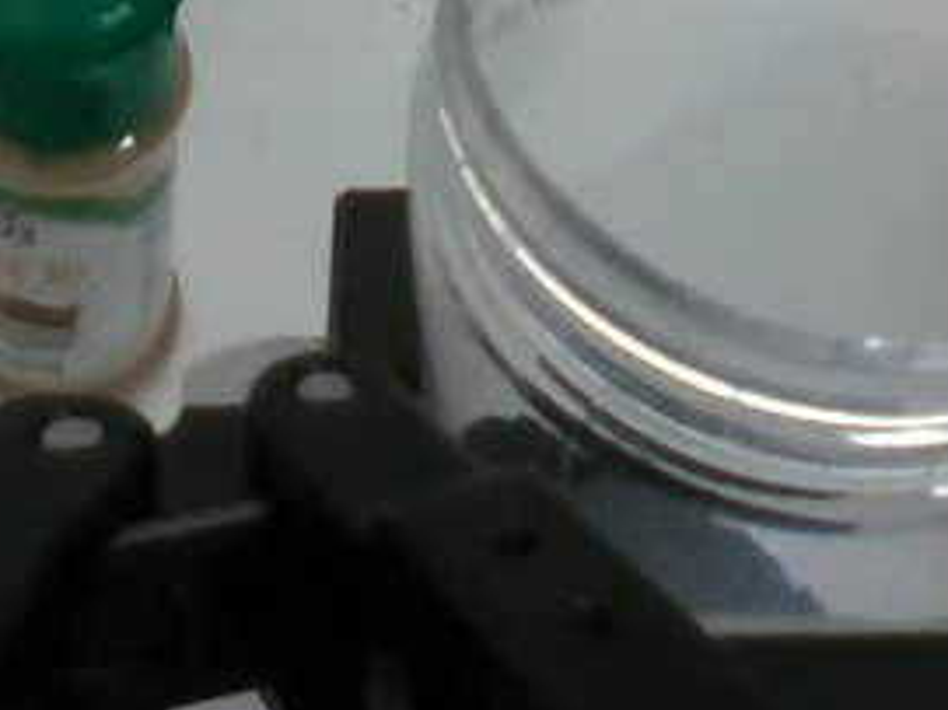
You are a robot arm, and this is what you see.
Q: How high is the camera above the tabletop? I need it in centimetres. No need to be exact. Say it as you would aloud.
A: thirty-one centimetres
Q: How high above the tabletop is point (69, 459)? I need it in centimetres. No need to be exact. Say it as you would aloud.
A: nineteen centimetres
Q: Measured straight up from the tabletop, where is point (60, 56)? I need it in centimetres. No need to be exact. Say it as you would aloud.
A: ten centimetres
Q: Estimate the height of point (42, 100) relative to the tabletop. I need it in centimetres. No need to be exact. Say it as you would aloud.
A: nine centimetres
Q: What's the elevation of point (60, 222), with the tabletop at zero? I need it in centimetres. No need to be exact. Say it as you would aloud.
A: six centimetres
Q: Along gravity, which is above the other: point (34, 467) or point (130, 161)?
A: point (34, 467)
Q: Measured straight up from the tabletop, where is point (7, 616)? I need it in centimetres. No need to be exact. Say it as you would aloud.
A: twenty centimetres
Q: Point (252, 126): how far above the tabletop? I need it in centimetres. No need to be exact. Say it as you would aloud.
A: zero centimetres
